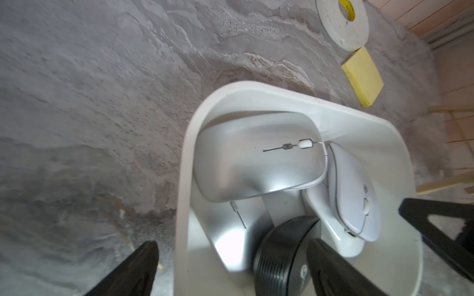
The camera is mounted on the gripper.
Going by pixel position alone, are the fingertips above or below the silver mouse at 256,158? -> below
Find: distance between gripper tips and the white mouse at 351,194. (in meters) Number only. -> 0.13
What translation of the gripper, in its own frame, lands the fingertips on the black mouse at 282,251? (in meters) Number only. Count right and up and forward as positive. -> +0.04, -0.03, +0.01
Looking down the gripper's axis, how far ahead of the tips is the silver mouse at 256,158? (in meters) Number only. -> 0.05
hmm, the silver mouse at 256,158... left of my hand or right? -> right
